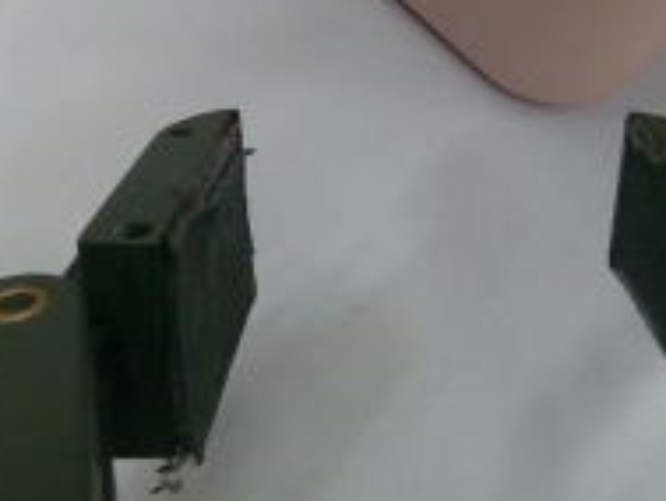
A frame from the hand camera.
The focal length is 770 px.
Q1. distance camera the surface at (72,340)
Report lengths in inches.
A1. 2.8in

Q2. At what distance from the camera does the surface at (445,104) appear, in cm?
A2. 16.1cm

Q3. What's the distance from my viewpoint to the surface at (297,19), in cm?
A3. 16.9cm

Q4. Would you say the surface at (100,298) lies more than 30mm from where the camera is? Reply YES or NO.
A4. YES

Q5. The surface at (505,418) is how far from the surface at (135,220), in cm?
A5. 7.6cm

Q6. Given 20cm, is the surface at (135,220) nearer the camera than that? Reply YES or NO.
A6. YES

